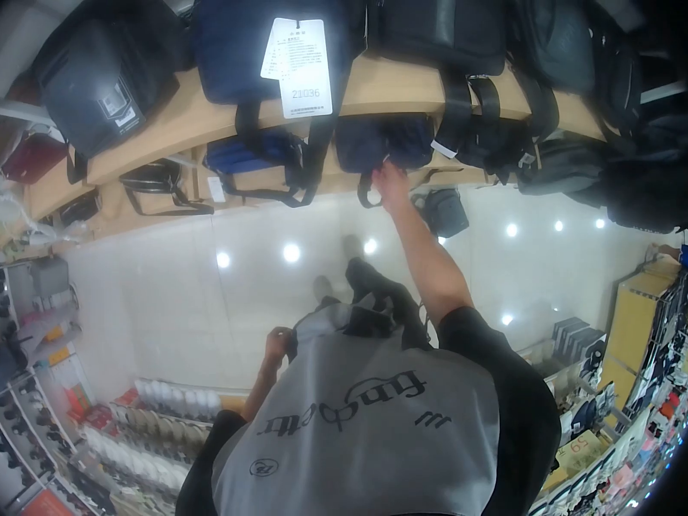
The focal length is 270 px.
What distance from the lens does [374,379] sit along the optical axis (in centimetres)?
27.9

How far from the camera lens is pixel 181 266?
1491mm

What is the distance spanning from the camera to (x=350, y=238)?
148.8 centimetres

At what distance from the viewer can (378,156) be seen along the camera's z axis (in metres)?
0.653

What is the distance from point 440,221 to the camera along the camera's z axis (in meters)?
1.368

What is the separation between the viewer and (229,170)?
681mm

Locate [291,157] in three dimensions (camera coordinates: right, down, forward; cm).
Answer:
(-14.0, -27.4, 67.6)

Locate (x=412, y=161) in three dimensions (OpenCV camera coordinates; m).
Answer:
(0.184, -0.252, 0.650)

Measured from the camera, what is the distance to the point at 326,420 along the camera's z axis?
235 millimetres

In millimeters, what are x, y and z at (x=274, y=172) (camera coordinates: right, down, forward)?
(-232, -293, 850)

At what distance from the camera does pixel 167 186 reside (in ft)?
2.156

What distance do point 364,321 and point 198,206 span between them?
793mm

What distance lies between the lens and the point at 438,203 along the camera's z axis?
1356 mm
